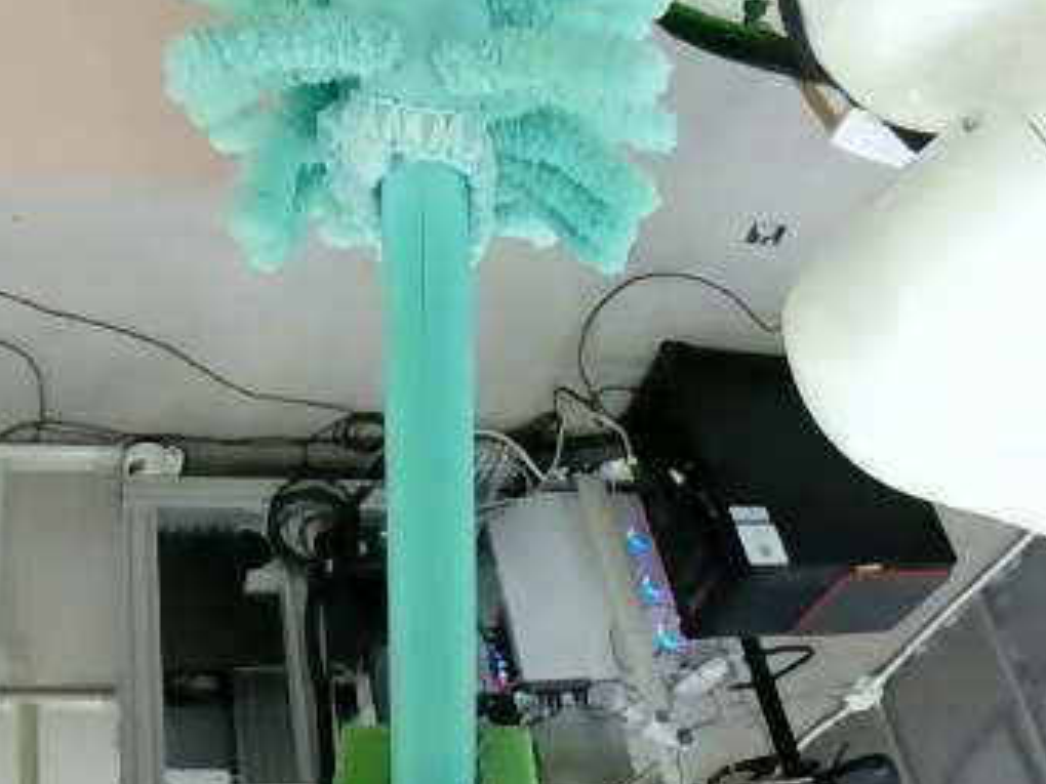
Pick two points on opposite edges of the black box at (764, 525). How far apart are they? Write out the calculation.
True span ≈ 62.6 cm
Endpoints: (634, 395), (871, 632)
Apparent span = sqrt((871 - 634)^2 + (632 - 395)^2) = 335 px
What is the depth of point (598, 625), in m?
2.020
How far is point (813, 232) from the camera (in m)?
1.799
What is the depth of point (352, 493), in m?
1.967
